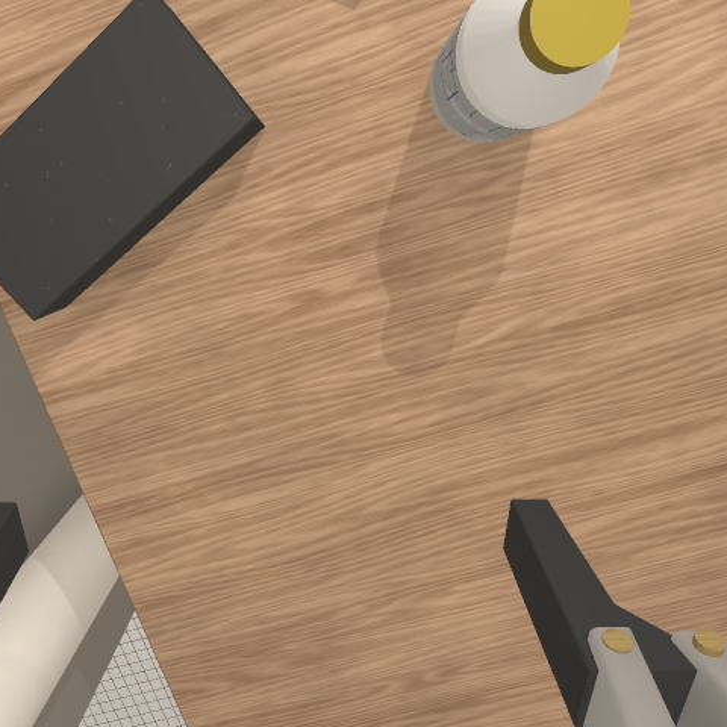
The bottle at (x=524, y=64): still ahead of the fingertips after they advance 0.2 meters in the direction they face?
no
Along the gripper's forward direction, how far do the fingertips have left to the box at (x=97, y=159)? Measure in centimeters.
approx. 19.8 centimeters
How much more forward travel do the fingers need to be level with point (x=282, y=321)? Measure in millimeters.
approx. 218 millimeters
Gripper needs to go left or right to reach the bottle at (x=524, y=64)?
right
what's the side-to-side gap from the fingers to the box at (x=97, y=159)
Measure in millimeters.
left by 88 millimeters
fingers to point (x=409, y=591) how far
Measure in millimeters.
approx. 284 millimeters
